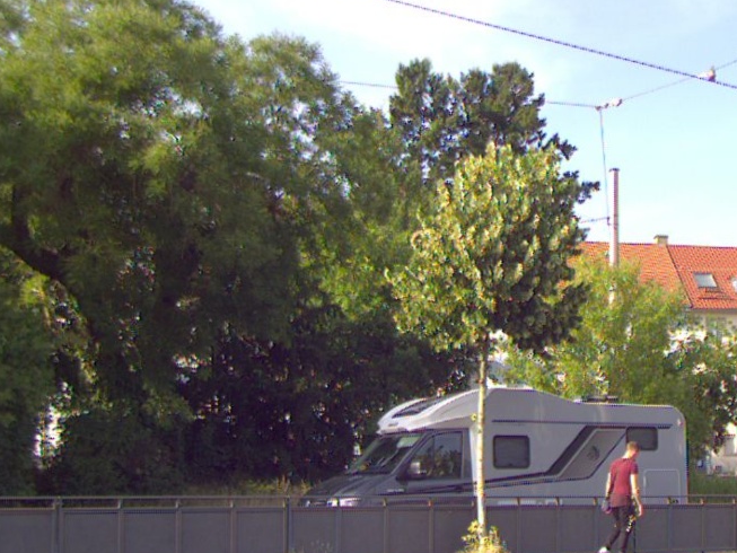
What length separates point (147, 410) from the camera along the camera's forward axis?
2744cm

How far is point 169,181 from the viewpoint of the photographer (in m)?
21.0

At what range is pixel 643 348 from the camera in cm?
3186

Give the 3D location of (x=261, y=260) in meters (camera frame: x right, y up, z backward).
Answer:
(-2.37, 0.32, -25.32)

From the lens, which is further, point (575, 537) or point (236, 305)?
point (236, 305)

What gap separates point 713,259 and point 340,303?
36.1 m

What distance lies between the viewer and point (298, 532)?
1416 centimetres

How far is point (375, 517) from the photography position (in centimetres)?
1465

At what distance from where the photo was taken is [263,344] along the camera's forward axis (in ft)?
101

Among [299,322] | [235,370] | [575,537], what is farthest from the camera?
[299,322]

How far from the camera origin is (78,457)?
2315 cm

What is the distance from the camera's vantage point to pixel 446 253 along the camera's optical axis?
48.2ft

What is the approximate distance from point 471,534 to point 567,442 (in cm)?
387

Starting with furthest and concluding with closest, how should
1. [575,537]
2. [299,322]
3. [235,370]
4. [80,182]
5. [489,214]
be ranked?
1. [299,322]
2. [235,370]
3. [80,182]
4. [575,537]
5. [489,214]

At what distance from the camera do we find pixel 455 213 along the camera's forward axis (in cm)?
1483

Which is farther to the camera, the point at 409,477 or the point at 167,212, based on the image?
the point at 167,212

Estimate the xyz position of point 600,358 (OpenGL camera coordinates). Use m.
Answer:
(7.28, -2.44, -34.36)

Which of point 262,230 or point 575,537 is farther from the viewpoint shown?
point 262,230

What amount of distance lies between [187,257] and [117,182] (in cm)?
264

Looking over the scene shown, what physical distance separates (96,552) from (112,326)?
11393mm

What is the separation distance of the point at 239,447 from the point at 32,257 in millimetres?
6664

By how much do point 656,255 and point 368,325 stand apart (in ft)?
110

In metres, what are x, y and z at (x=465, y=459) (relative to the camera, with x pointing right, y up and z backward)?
(1.56, -2.82, -17.66)
